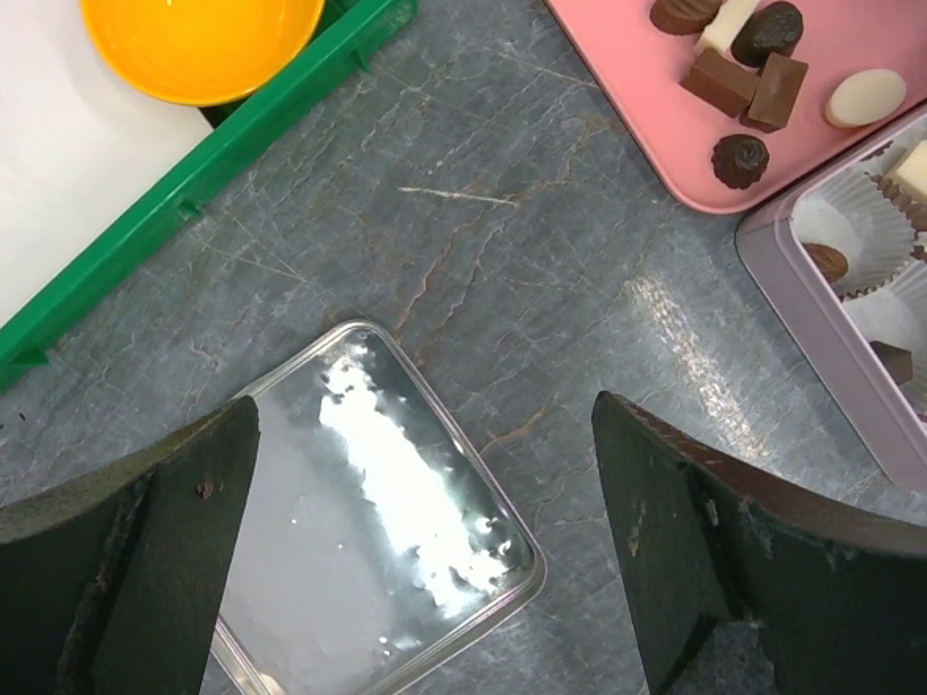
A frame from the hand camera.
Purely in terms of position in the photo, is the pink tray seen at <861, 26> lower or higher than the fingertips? In the photo, the pink tray seen at <861, 26> appears higher than the fingertips.
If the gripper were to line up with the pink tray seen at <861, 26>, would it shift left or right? From what I can see, right.
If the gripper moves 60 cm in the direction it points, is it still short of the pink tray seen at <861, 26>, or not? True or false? False
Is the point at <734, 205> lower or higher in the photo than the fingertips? The point at <734, 205> is higher in the photo.
